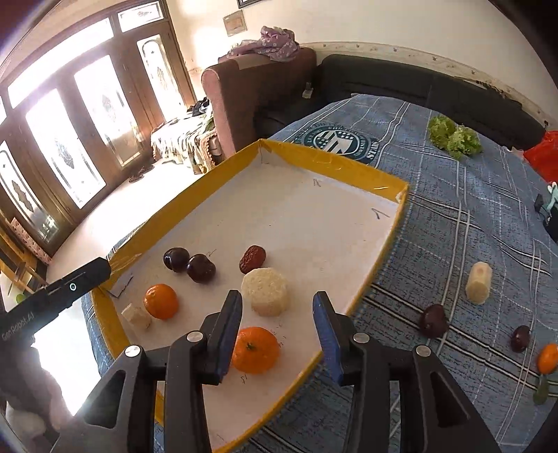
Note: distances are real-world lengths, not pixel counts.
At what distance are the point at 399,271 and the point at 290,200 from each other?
15.3 centimetres

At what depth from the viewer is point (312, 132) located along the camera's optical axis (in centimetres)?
38.4

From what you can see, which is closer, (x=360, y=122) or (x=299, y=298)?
(x=299, y=298)

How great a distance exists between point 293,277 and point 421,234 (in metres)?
0.156

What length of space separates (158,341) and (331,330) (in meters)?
0.175

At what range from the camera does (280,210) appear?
0.257 metres

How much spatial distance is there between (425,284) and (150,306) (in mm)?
264

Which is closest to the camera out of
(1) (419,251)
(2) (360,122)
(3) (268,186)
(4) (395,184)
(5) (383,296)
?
(5) (383,296)

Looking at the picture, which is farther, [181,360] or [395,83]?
[395,83]

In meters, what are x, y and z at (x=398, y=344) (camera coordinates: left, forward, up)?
(-0.101, 0.138, -0.096)

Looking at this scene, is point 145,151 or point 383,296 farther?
point 145,151

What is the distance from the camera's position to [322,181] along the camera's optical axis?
0.925 ft

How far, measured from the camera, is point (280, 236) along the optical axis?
0.758 ft

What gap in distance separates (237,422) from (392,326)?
0.152m

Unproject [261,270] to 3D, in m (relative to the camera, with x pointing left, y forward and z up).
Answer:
(0.014, 0.169, -0.036)

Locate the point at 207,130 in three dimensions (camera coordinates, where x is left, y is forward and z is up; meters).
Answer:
(0.575, 1.561, 0.791)

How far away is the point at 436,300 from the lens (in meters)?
0.154

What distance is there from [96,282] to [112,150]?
9.965 ft

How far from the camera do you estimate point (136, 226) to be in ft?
5.144

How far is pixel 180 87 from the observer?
242.7 cm

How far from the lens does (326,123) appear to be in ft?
1.320

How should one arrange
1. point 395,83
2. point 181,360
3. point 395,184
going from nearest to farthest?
point 181,360, point 395,184, point 395,83

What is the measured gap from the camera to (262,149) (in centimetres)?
31.8
